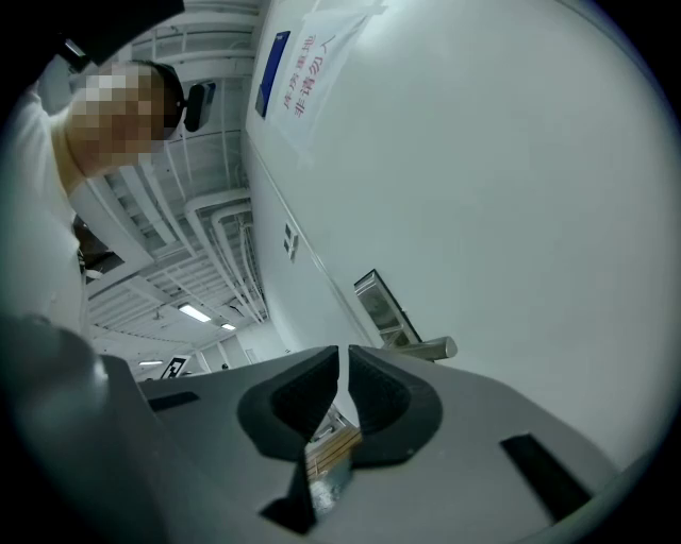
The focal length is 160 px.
<question>For the lock plate seen at 380,305 and the spot at 205,353, which is farther from the camera?
a: the lock plate seen at 380,305
b: the spot at 205,353</question>
<answer>b</answer>
<question>For the spot at 243,359 and the spot at 258,299, which is farther from the camera?
a: the spot at 258,299
b: the spot at 243,359</question>
<answer>b</answer>
<question>For the spot at 449,213 and the spot at 321,299, which is farther from the camera?
a: the spot at 449,213
b: the spot at 321,299</question>
<answer>b</answer>
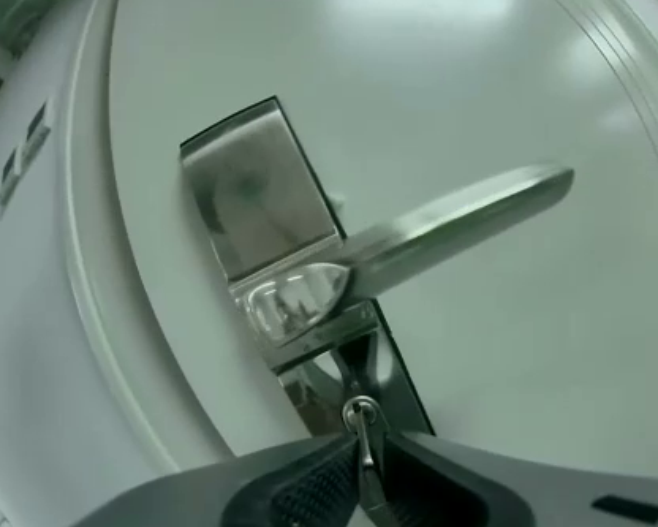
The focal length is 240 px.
<question>For the spot at 563,133 and the spot at 280,421, which is farther from the camera?
a: the spot at 563,133
b: the spot at 280,421</question>
<answer>a</answer>
